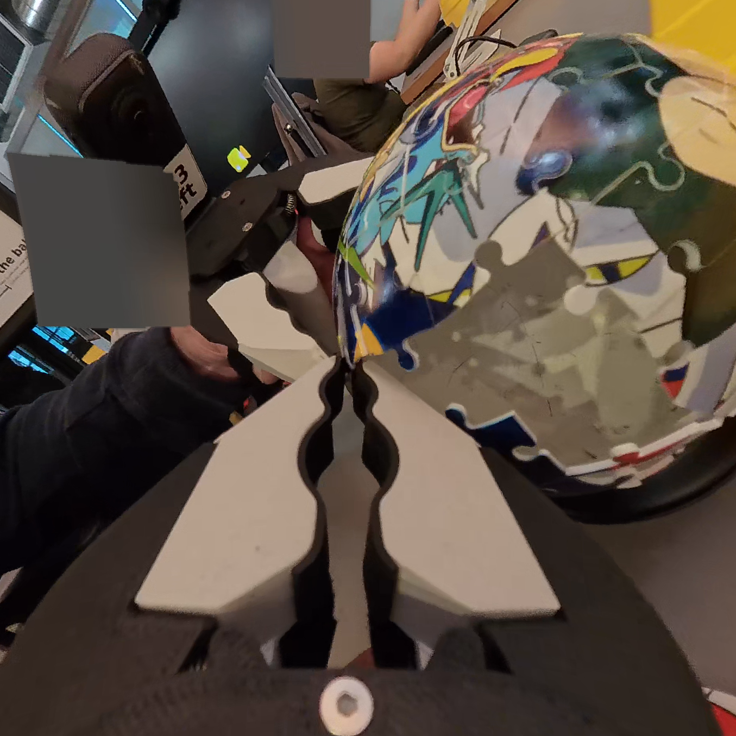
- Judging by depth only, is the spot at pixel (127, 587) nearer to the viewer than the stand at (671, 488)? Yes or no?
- Yes.
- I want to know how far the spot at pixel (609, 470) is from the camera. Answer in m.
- ~0.107 metres.
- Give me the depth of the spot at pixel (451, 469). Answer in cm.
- ~8.9 centimetres.
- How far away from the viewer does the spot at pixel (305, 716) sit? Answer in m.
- ~0.045 metres.
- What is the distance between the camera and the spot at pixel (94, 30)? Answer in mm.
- ~4079 millimetres.
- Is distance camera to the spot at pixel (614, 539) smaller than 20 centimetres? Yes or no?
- Yes.
